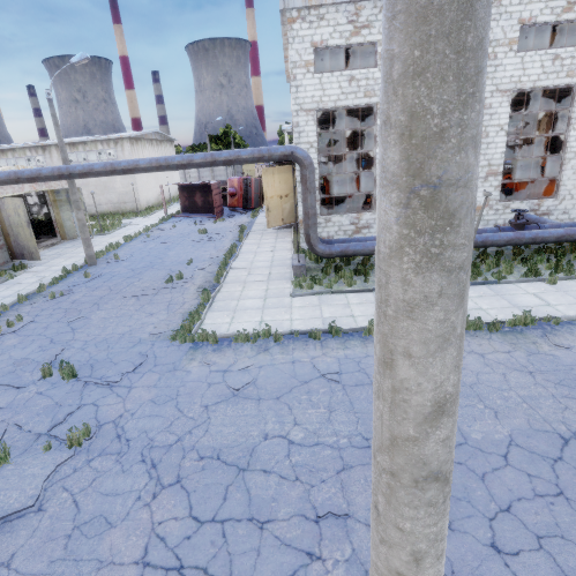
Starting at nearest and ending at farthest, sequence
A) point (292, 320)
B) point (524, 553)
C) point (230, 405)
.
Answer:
1. point (524, 553)
2. point (230, 405)
3. point (292, 320)

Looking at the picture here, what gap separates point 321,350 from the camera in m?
10.1

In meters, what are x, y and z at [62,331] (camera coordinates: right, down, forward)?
(-7.74, 1.50, 12.37)

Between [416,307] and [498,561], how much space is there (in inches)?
208

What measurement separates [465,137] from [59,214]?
32.1 metres

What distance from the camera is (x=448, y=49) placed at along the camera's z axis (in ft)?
3.96

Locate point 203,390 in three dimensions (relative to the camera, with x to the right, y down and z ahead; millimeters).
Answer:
(-2014, 2437, 8714)

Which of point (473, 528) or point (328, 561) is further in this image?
point (473, 528)

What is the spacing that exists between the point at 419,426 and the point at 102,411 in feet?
27.4

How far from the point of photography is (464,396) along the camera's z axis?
7.98m

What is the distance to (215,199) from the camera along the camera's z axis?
3169cm

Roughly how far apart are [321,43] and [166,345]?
590 inches

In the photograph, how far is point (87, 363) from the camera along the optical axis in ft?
33.7

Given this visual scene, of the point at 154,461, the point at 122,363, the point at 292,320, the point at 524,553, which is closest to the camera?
the point at 524,553

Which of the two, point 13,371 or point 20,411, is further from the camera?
point 13,371

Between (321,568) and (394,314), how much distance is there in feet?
16.0

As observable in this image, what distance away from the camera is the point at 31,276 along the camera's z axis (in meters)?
19.3

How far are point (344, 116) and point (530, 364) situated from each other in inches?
1185

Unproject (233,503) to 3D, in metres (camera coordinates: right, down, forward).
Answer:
(-0.87, 3.42, 5.85)

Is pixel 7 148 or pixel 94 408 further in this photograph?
pixel 7 148

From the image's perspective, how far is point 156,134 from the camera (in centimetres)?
4640

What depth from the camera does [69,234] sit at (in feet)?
91.5

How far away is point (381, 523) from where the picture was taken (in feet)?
6.69
